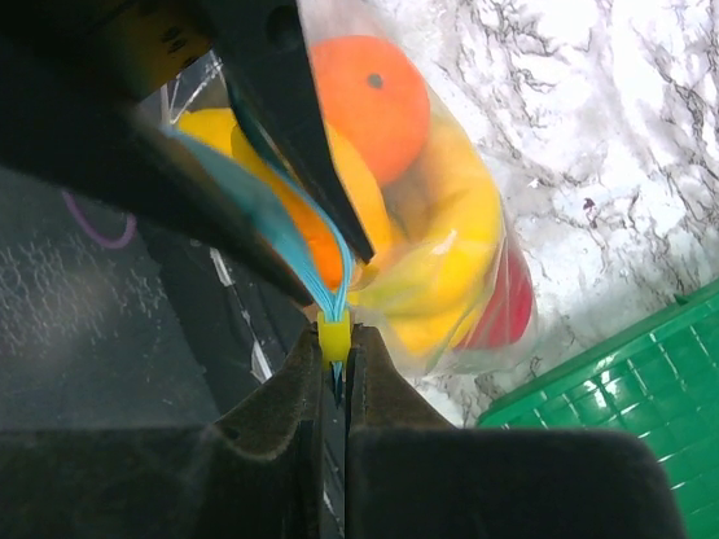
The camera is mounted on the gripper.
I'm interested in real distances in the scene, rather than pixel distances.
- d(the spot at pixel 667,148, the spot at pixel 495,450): 44 cm.
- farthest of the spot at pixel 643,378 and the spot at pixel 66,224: The spot at pixel 66,224.
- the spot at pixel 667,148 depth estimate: 39 cm.
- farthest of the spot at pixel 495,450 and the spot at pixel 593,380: The spot at pixel 593,380.
